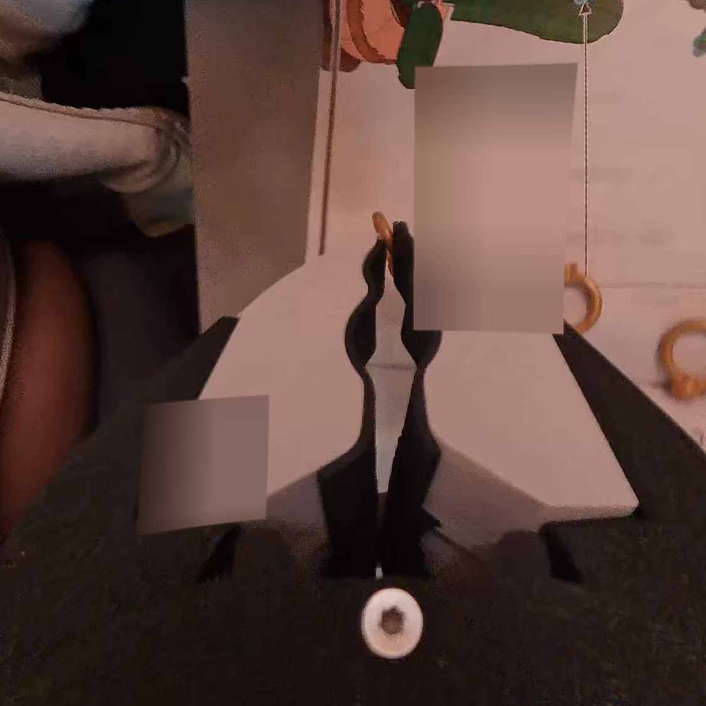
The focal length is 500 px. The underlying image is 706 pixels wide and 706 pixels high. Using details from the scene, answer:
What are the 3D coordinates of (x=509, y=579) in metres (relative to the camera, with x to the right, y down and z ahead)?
(0.017, 0.024, 0.058)

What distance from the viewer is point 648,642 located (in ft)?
0.17

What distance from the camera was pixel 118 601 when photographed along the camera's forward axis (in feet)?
0.20

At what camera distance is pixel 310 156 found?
0.19 metres

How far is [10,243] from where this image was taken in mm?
298

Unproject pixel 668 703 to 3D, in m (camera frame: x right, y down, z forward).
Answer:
(0.028, 0.030, 0.048)

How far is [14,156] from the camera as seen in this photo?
26.4cm

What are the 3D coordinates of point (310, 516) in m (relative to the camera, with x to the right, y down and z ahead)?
(-0.005, 0.021, 0.073)

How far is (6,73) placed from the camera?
0.30 m

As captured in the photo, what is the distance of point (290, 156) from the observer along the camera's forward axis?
0.19 meters

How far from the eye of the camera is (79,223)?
351mm

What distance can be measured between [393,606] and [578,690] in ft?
0.06

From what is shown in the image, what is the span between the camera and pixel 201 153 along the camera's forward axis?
0.21 metres
